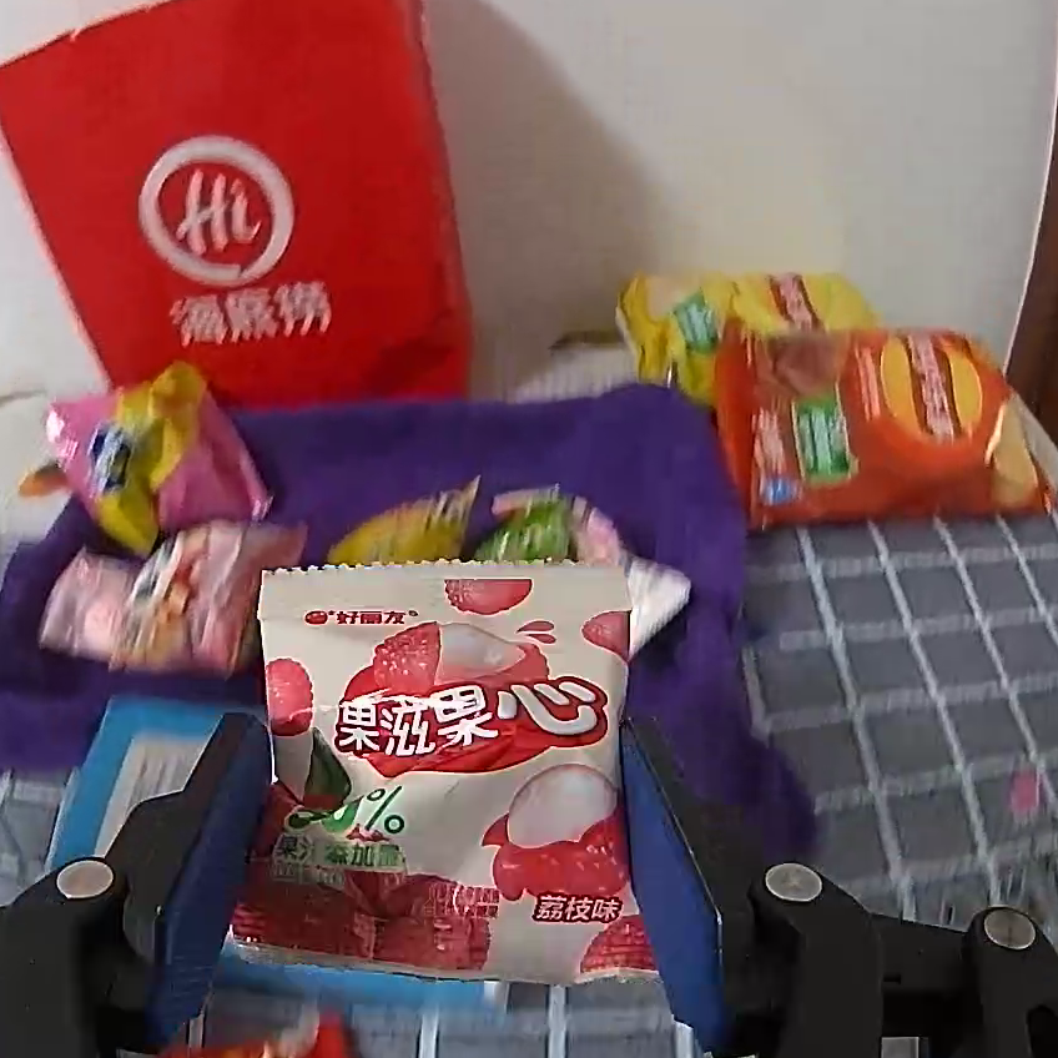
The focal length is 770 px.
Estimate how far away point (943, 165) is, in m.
0.42
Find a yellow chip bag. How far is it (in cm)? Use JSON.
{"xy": [670, 320], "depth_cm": 41.9}
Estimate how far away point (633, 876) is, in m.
0.10
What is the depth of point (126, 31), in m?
0.29
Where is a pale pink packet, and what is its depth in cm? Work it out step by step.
Location: (441, 827)
Edge pixels: (275, 770), (618, 774)
Size in pixels = sqrt((618 - 275)^2 + (774 - 770)^2) = 343 px
Actual size ≈ 5.1 cm
Distance from the camera = focal length * actual size / size in pixels = 770 * 5.1 / 343 = 11.4 cm
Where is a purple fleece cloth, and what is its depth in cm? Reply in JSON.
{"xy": [635, 449], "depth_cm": 37.8}
